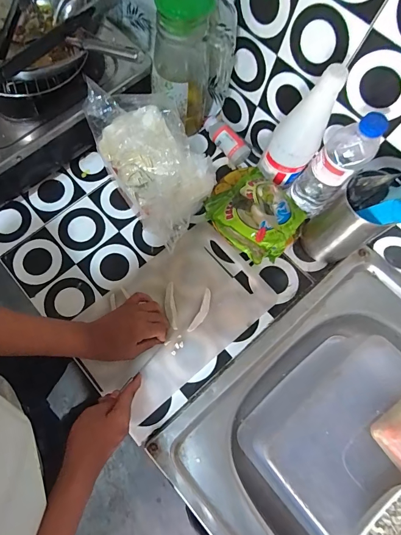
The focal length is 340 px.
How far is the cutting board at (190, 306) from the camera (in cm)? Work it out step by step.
Endpoints: (95, 382), (239, 255)
Actual size ≈ 32.5 cm
Apparent size = √((239 - 95)² + (382 - 255)²) = 192 px
Distance = focal length × actual size / apparent size = 340 × 32.5 / 192 = 57.6 cm
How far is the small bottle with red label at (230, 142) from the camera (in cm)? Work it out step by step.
Endpoints: (209, 117), (244, 161)
Actual size ≈ 11.1 cm
Apparent size = √((244 - 209)² + (161 - 117)²) = 56 px
Distance = focal length × actual size / apparent size = 340 × 11.1 / 56 = 67.4 cm
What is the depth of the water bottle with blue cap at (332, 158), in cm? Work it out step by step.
Endpoints: (294, 203), (383, 114)
Actual size ≈ 19.1 cm
Apparent size = √((383 - 294)² + (203 - 114)²) = 126 px
Distance = focal length × actual size / apparent size = 340 × 19.1 / 126 = 51.5 cm
